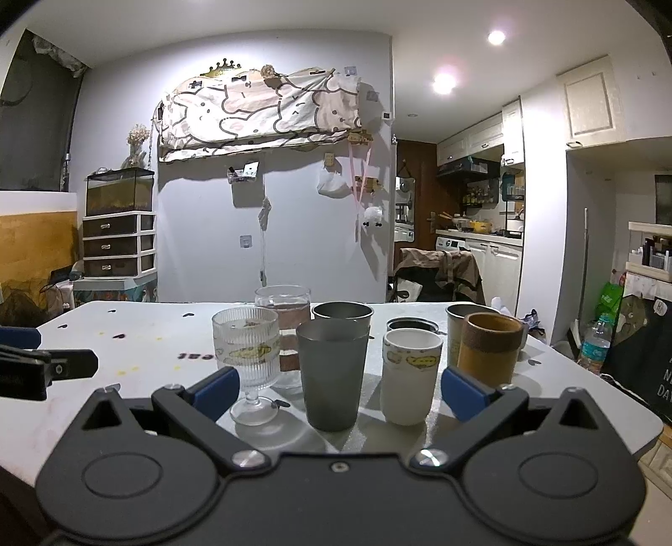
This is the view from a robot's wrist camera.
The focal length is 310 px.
Q1. What is the direct line distance between the white table seen at (147, 349) and the spot at pixel (573, 324)?
A1. 6.7 ft.

Q2. What is the direct line distance between the white printed cup seen at (410, 374) and the brown cup seen at (489, 357)?
A2. 0.3 ft.

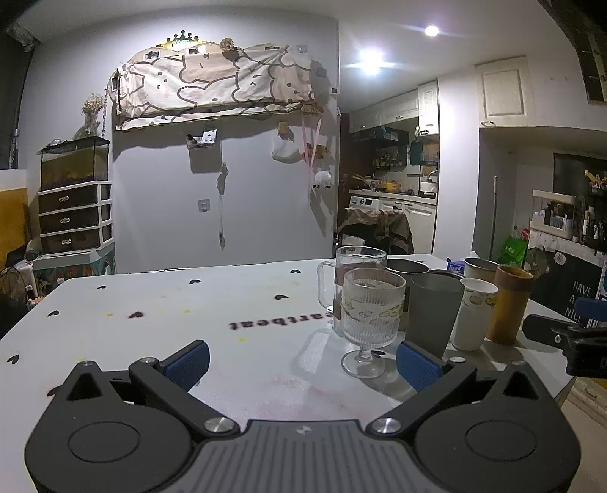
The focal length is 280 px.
Q3. What is the direct line distance between the spot at pixel (245, 204) and the grey tumbler seen at (433, 315)?
A3. 3.8 ft.

Q4. What is the direct line distance between the white printed cup seen at (474, 319) and the brown cup seen at (508, 303)?
A4. 0.3 ft.

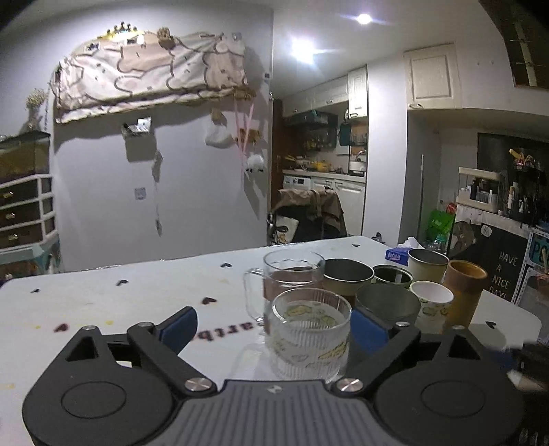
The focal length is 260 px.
Q5. What is the direct line distance between the white table seen at (137, 308) and the spot at pixel (144, 335)?
A5. 1.3 ft.

Q6. What is the direct line distance between the blue tissue box seen at (398, 256) and the cream tin seen at (427, 266)?
A6. 0.6 ft.

